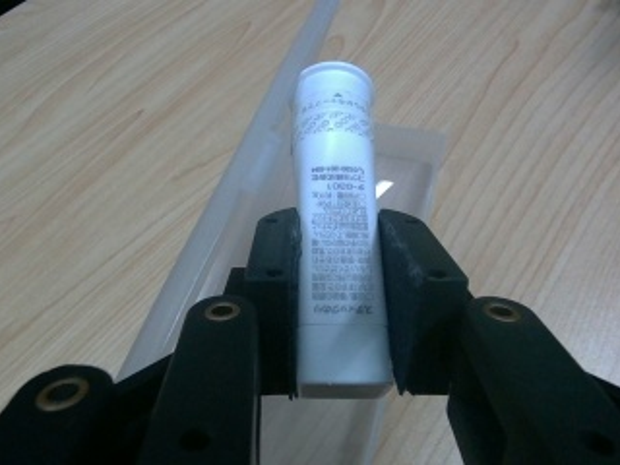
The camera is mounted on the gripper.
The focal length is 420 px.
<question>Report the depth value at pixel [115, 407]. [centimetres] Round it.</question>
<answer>About 6 centimetres from the camera.</answer>
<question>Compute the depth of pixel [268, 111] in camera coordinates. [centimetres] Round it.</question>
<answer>The camera is 24 centimetres from pixel [268, 111].</answer>
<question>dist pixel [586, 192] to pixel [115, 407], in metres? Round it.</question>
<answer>~0.21 metres</answer>
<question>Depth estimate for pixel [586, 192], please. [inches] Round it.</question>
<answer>8 inches or so.</answer>
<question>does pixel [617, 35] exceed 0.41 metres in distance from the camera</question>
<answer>no</answer>
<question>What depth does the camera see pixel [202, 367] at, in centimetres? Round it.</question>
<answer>About 6 centimetres from the camera.</answer>
